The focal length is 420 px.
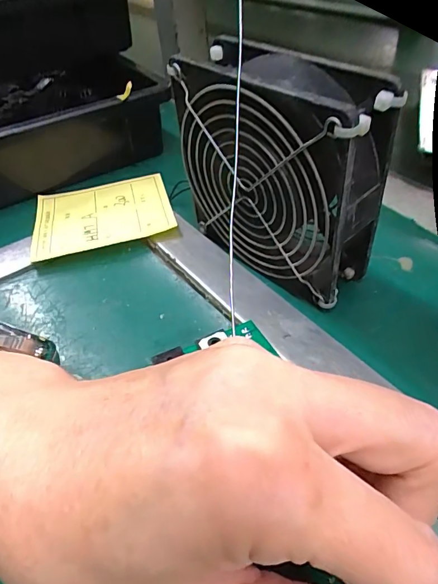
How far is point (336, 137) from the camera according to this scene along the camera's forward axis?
6.80 inches

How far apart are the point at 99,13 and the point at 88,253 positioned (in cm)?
25.9

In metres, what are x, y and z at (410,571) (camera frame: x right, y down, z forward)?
(0.038, 0.055, 0.083)

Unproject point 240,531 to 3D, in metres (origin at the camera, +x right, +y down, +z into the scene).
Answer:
(0.004, 0.044, 0.078)

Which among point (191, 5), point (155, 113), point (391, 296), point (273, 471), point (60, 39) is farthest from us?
point (191, 5)

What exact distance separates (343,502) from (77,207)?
0.317 m

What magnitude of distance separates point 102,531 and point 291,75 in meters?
0.195

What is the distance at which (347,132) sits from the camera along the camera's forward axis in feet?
0.551

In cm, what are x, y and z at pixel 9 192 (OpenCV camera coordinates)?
(-18.2, -8.7, 36.8)

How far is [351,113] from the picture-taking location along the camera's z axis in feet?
0.541

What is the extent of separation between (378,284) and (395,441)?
179 mm

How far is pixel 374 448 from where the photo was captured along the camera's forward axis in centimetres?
9.5

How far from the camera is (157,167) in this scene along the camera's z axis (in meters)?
0.385

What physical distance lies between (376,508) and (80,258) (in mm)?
257

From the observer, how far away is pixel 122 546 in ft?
0.277

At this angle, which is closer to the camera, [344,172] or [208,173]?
[344,172]

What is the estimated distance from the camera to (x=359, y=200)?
20.5 centimetres

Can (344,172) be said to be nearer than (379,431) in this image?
No

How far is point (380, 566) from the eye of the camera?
8.2 cm

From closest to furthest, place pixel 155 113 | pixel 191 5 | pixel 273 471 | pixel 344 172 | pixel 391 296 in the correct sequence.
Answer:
pixel 273 471 < pixel 344 172 < pixel 391 296 < pixel 155 113 < pixel 191 5

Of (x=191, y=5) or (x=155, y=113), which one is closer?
(x=155, y=113)

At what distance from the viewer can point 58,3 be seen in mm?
375

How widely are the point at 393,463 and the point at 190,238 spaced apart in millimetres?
232
